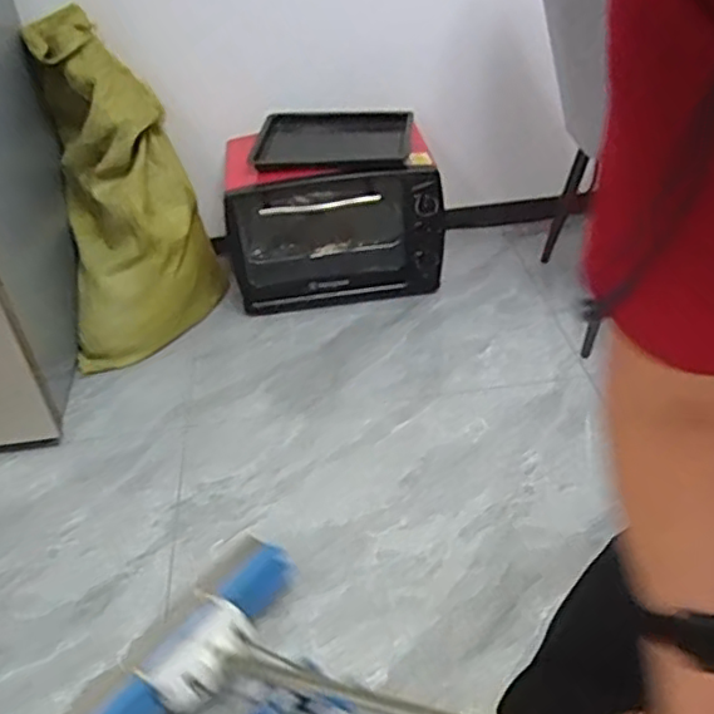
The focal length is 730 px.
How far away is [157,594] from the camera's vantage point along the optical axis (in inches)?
42.81

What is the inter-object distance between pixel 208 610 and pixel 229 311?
2.571 ft

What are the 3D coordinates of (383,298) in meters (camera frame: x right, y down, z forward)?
(0.058, -0.130, 1.603)

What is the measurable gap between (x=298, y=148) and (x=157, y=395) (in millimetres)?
607

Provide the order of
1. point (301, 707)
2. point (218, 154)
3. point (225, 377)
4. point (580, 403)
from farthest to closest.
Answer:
point (218, 154) > point (225, 377) > point (580, 403) > point (301, 707)

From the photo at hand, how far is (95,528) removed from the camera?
1.187 meters

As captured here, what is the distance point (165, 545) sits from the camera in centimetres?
115.9

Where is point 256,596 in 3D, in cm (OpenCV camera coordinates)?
(-13.9, 33.1, 100.3)

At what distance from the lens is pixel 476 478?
4.000ft

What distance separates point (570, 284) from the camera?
1613mm

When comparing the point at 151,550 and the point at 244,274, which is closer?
the point at 151,550

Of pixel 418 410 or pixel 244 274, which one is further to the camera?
pixel 244 274

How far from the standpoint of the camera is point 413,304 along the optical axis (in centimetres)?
159.7

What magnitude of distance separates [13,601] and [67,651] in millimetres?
135

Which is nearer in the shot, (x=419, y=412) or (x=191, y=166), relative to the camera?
(x=419, y=412)

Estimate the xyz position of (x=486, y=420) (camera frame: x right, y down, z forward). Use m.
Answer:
(0.233, 0.116, 1.316)

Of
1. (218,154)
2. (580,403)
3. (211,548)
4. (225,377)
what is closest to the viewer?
(211,548)

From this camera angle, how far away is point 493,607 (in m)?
1.028

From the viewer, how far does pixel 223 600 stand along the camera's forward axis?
99.2 centimetres

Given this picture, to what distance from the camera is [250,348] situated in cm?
153.2

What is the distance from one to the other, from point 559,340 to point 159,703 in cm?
97.3

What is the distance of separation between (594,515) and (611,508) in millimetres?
28

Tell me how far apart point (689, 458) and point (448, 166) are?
1.474 metres
